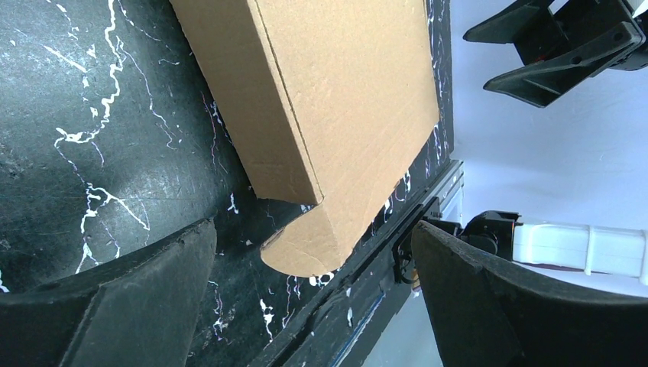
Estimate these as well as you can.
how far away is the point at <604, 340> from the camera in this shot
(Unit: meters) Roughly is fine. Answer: Roughly 0.05 m.
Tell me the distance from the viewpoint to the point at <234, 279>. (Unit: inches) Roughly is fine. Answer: Roughly 10 in.
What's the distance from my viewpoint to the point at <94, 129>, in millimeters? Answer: Roughly 166 mm.
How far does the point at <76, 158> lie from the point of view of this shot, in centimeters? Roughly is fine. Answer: Roughly 16 cm.
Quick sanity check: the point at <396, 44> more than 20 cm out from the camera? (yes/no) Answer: Yes.
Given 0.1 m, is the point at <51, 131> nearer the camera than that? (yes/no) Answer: No.
